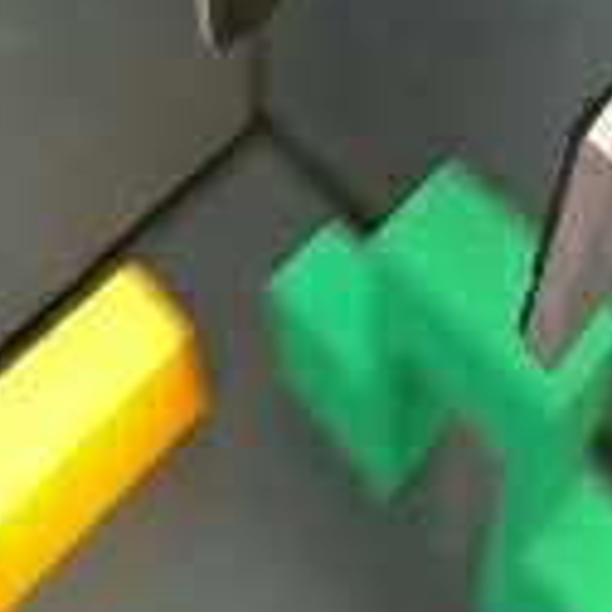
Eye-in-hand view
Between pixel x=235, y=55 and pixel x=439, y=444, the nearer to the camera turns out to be pixel x=439, y=444.
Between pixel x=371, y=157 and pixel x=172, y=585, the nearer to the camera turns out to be pixel x=172, y=585.
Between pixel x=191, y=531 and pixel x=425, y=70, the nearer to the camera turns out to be pixel x=191, y=531.
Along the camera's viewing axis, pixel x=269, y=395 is 0.30m out.
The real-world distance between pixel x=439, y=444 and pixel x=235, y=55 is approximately 0.17m.
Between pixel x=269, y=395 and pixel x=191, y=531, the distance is 0.05m.
